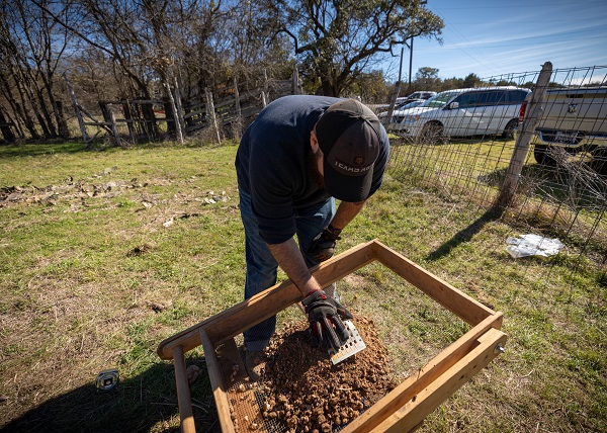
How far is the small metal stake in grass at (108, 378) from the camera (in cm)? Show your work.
Edge pixels: (95, 379), (119, 379)
Actual span ≈ 16.3 cm
Span in pixels = 119 − 95 = 24 px
Focal length ≈ 280 px
Distance from the camera = focal length × actual span / span in pixels = 280 × 16.3 / 24 = 190.2 cm
